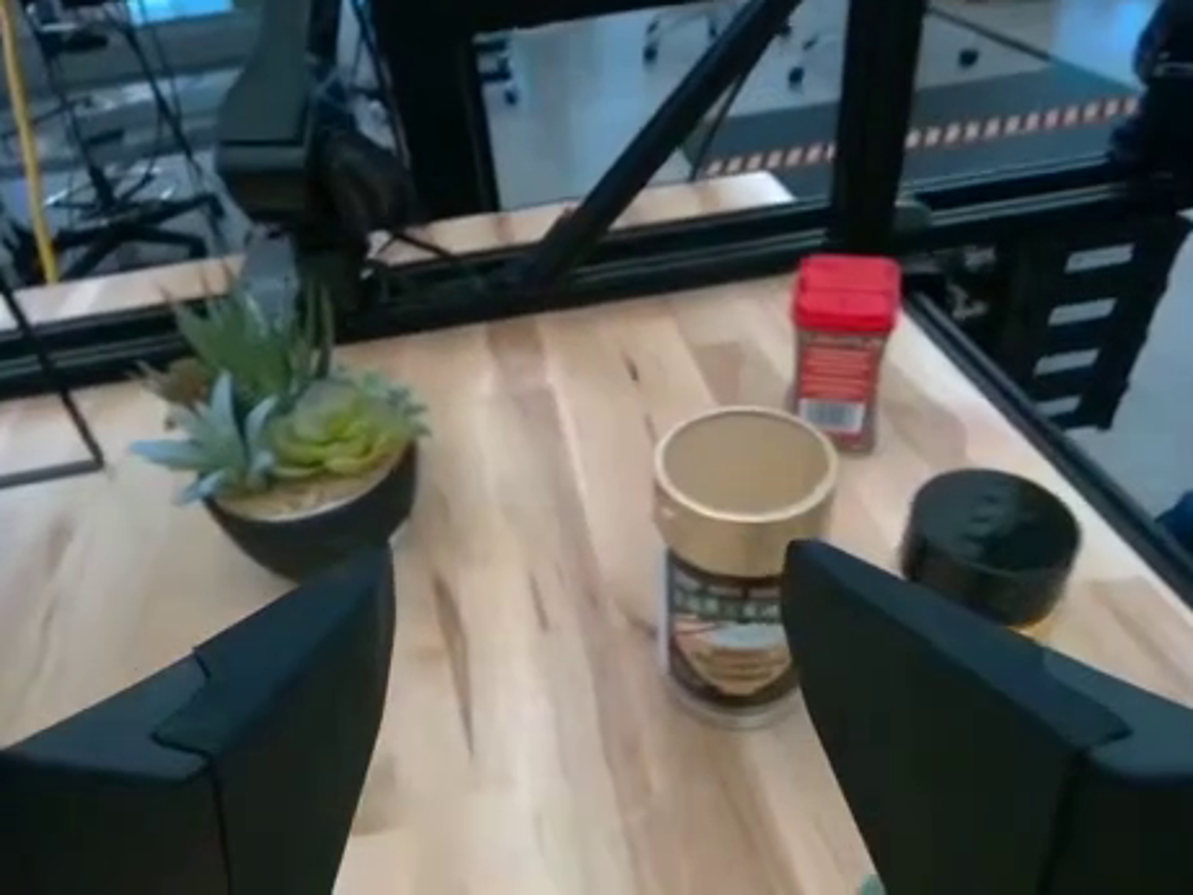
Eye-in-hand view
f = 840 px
If this image were projected onto a thin screen and watched from in front of the screen, would the black-topped jar near <995, 547> appear to the right or left of the tan-topped jar near <744, 598>?
Answer: Right.
In a horizontally flipped copy of this photo, is the tan-topped jar near <744, 598> to the left or right of the black-topped jar near <995, 547>?
Answer: Right.
To centre the red-topped jar near <844, 353>, which direction would be productive to pan, left or right?
Answer: Right.
